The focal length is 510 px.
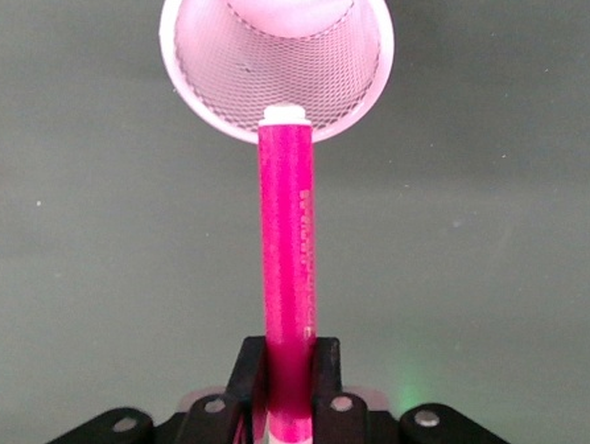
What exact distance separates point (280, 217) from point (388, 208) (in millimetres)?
256

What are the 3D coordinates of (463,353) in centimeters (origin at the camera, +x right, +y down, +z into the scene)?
(17.8, 13.8, 53.6)

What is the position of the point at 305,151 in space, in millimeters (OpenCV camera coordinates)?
(3, -20, 143)

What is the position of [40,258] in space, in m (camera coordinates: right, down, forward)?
(-0.216, 0.030, 0.448)

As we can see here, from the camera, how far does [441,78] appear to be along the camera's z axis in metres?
0.306

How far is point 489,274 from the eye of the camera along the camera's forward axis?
44.0 cm

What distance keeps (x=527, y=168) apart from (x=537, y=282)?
0.458ft

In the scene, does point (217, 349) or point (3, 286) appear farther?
point (217, 349)

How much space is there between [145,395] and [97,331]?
0.141m

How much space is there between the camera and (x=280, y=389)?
153 mm

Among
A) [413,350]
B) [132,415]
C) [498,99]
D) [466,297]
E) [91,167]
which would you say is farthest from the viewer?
[413,350]

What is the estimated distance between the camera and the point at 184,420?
117 mm

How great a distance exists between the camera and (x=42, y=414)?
0.676m

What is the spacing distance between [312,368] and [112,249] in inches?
12.69

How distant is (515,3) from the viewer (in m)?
0.269

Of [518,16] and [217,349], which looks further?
[217,349]

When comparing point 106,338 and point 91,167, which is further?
point 106,338

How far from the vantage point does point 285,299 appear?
0.148 m

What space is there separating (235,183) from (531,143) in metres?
0.210

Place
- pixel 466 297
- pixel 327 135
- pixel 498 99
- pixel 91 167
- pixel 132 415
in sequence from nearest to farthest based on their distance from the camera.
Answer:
pixel 132 415 < pixel 327 135 < pixel 498 99 < pixel 91 167 < pixel 466 297

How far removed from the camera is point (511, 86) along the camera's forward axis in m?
0.307

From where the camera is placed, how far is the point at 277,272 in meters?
0.147

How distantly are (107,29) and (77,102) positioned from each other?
59 millimetres
